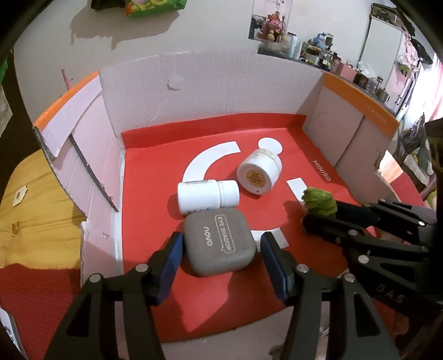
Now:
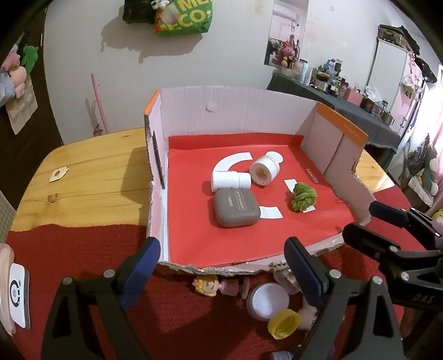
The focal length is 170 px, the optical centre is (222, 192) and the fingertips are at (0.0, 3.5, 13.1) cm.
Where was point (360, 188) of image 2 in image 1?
[384, 190]
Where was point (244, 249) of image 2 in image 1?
[233, 307]
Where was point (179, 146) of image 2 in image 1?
[137, 144]
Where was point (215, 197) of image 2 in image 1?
[186, 227]
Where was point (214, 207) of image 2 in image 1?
[185, 246]
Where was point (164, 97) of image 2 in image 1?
[106, 77]
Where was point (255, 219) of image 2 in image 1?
[248, 260]
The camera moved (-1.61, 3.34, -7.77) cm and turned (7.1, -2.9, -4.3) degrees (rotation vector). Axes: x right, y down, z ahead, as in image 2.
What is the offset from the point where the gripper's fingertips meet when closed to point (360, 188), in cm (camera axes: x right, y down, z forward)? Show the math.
In image 1: (384, 190)
Lens distortion: too large to triangulate
Estimated depth: about 19.3 cm
Right of the camera: about 20.7 cm
Down from the camera: about -0.5 cm
Offset = (right, down, depth) - fingertips = (20.7, -0.5, 19.3) - (0.0, 3.5, 13.1) = (20.7, -4.0, 6.2) cm
Would the fingertips close on that exact spot? no
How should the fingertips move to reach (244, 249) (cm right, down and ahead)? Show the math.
In image 1: (233, 307)
Lens distortion: too large to triangulate
Estimated depth: about 16.6 cm
Right of the camera: about 2.3 cm
Down from the camera: about 5.8 cm
Offset = (right, down, depth) - fingertips = (2.3, 5.8, 16.6) - (0.0, 3.5, 13.1) = (2.3, 2.3, 3.5) cm
Would the fingertips close on that exact spot? no
